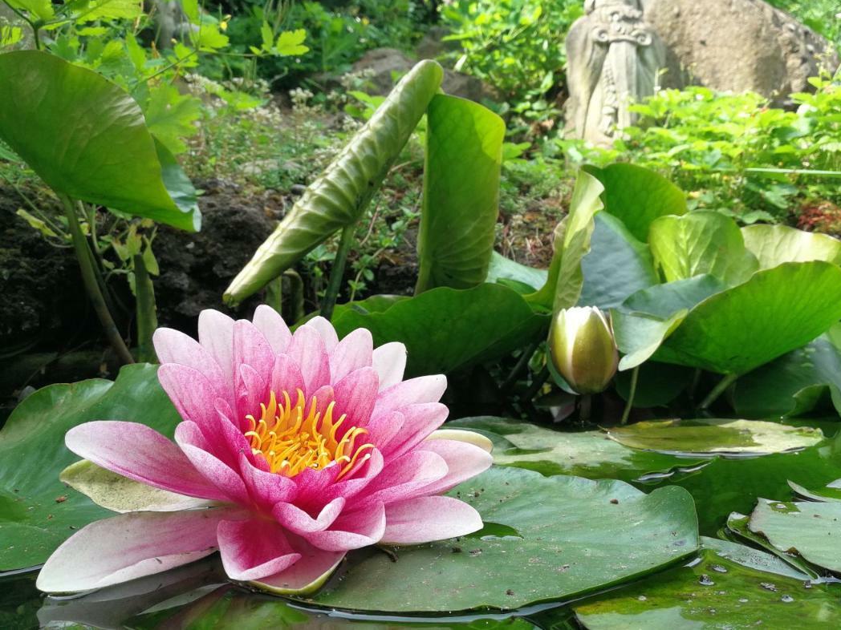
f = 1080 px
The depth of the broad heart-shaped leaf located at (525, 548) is 35.3 cm.
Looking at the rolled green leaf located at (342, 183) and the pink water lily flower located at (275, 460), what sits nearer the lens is the pink water lily flower.
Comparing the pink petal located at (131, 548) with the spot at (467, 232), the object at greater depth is the spot at (467, 232).
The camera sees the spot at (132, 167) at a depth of 45.0 cm.
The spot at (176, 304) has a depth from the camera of 62.5 cm.
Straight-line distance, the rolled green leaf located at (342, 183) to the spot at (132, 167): 10.3 cm.
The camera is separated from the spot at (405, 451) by 35.5 cm.
